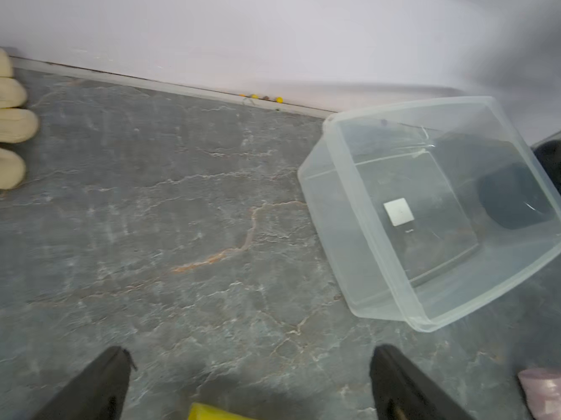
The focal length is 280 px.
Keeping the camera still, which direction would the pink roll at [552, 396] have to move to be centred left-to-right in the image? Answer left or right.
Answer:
left
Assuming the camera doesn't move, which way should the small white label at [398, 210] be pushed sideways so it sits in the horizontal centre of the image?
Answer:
left
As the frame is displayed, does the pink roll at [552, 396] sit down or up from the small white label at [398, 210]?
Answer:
down
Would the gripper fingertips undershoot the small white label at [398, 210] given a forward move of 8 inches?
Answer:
yes
